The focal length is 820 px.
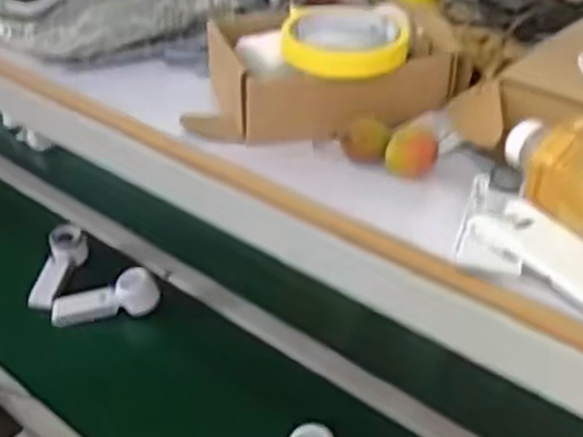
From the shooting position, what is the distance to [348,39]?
621mm

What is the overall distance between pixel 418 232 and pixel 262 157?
0.125m

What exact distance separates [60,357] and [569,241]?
1.136 metres

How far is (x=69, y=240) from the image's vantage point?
4.482 feet

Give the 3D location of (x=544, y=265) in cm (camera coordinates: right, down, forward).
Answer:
(14.0, 2.6, 46.3)

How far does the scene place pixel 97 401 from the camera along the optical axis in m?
1.420

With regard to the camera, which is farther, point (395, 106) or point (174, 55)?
point (174, 55)

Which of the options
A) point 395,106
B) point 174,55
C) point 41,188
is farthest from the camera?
point 41,188

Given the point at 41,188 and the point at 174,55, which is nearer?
the point at 174,55

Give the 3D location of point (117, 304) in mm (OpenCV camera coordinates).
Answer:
(-271, 133, 1252)

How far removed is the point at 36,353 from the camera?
4.647 ft

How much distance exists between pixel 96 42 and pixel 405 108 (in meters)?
0.292

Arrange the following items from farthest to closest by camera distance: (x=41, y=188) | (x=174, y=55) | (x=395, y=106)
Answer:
(x=41, y=188) > (x=174, y=55) > (x=395, y=106)

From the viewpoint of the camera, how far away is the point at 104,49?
73.8 centimetres

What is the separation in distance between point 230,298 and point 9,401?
0.392m

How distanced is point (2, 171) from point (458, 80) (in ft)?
4.161

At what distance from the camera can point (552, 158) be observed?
49.0 cm

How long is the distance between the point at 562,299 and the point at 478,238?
6.5cm

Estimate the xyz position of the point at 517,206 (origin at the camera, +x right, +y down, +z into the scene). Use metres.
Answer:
(0.138, -0.007, 0.511)

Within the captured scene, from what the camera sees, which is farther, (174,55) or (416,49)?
(174,55)

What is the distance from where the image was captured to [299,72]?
60.8 cm

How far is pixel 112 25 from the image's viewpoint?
2.431ft

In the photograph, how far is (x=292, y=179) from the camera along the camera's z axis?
0.597 metres
